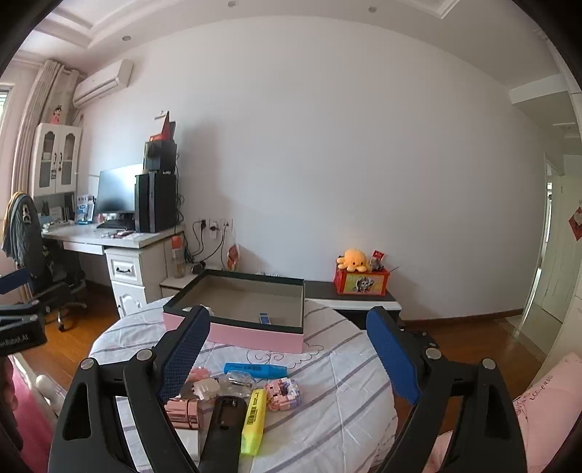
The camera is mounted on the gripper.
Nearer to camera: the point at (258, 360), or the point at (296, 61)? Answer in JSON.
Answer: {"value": "point at (258, 360)"}
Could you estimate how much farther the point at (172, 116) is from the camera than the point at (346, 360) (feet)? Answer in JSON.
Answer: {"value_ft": 3.2}
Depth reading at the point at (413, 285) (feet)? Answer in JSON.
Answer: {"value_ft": 5.1}
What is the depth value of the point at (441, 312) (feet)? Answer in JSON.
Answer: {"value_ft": 5.3}
